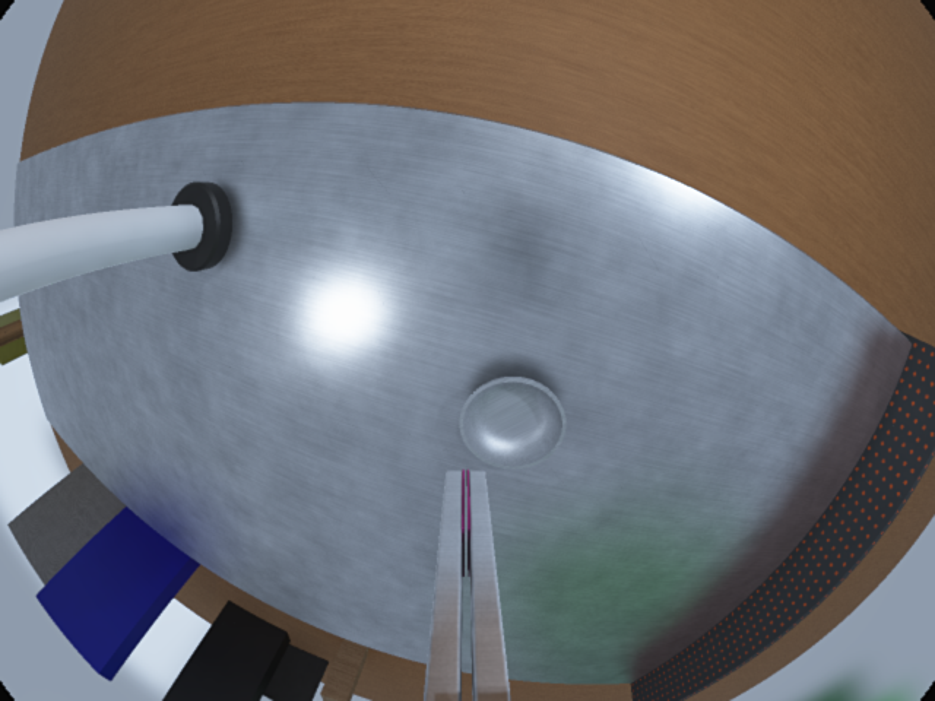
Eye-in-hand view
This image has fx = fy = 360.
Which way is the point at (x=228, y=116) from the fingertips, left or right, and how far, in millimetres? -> left 227
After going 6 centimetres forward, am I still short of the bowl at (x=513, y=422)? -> Yep.
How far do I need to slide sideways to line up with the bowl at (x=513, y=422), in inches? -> right 1.6
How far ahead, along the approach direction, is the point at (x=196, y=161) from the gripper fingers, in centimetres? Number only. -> 16.2
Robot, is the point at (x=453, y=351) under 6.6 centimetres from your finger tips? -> Nope.
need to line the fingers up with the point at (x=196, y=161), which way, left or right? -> left
